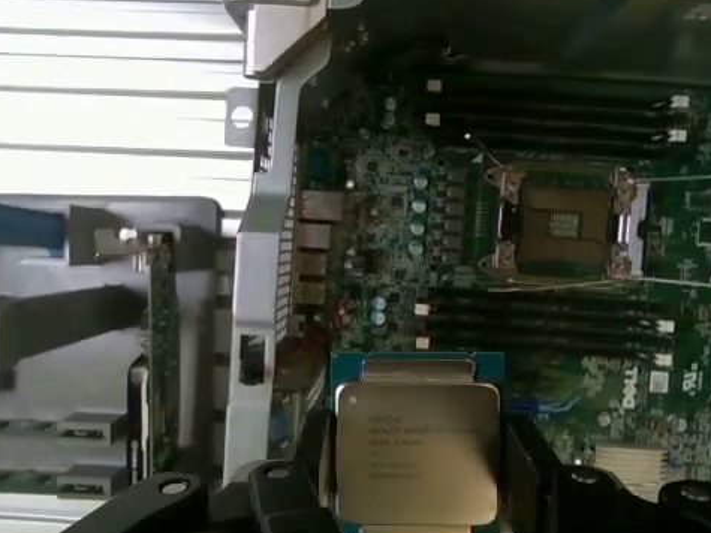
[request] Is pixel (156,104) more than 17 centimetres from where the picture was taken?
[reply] Yes.
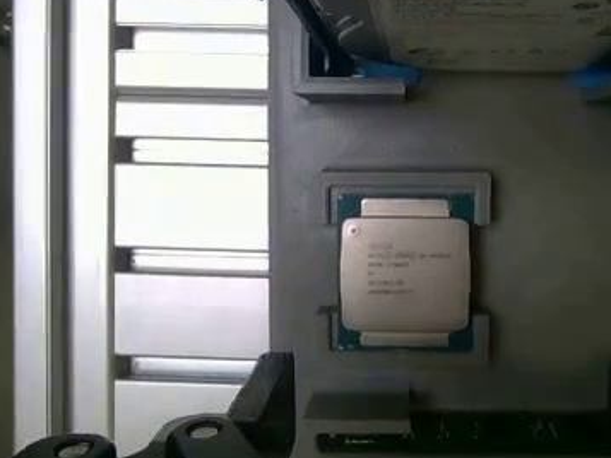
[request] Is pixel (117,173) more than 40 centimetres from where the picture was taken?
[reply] No.
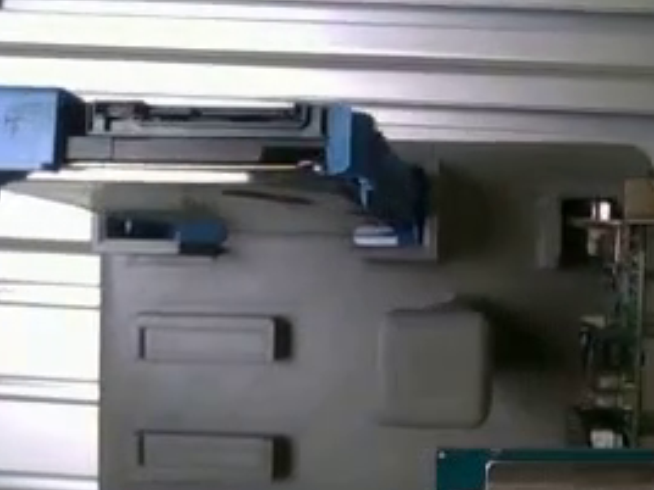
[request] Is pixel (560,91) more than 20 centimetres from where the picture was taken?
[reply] Yes.
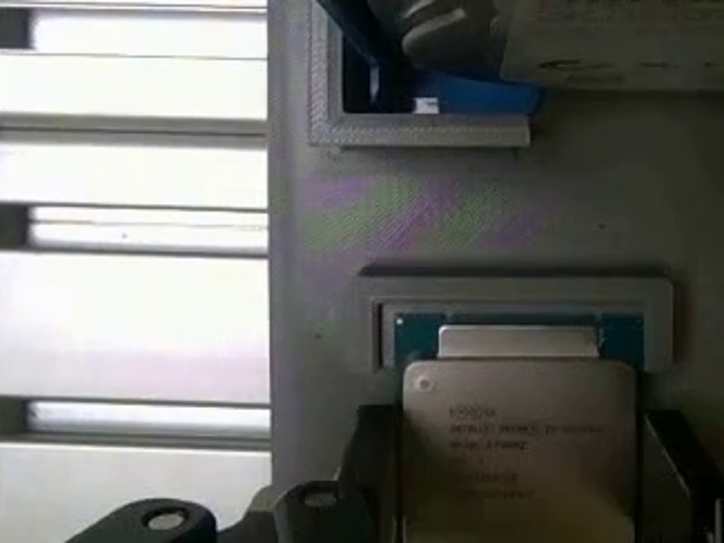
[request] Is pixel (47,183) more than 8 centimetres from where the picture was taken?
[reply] Yes.
